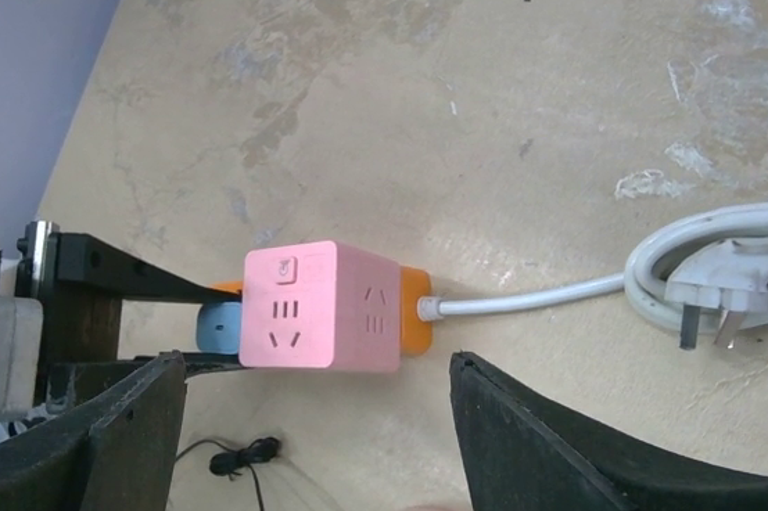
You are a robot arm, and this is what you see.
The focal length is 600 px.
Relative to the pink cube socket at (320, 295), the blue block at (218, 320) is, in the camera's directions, 2in left, 1in down and 2in forward.
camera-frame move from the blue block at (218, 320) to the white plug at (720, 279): 8in right, 1in up and 4in back
